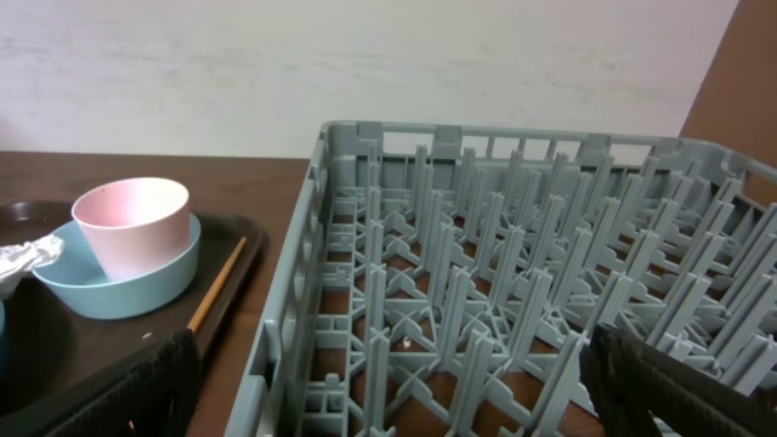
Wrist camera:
how far to the grey rack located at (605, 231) from the fingertips
Use centimeters. Digits only.
Answer:
33.0
The white tissue — left of the gripper or not?
Answer:
Yes
What is the projected distance from the fingertips to the white tissue along the approach direction, in centimeters? Digits only.
Answer:
17.0
